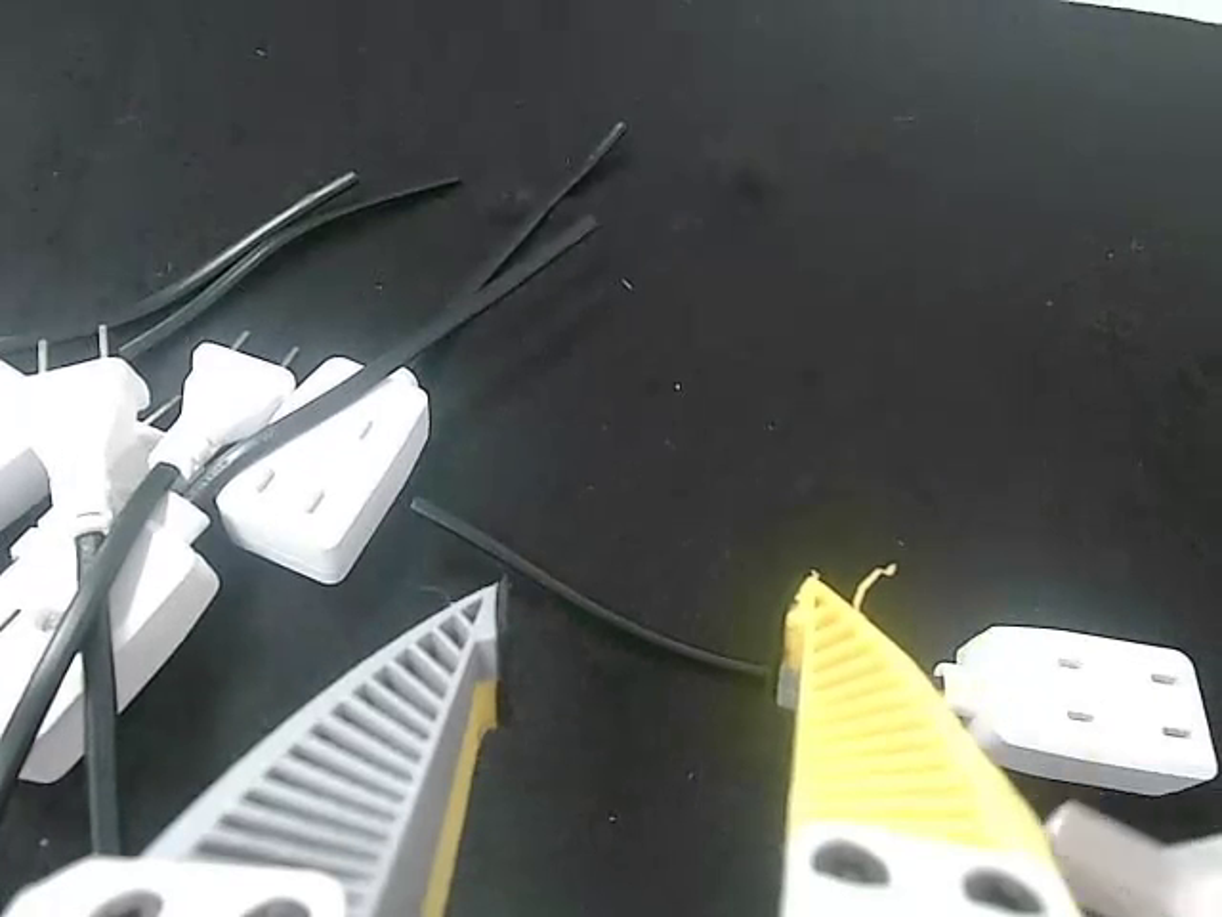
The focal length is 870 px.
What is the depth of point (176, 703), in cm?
18.3
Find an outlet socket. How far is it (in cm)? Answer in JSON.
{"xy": [327, 469], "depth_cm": 19.4}
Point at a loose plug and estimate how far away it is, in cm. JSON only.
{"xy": [226, 392], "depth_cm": 20.1}
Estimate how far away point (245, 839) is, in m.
0.077
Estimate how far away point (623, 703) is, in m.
0.199
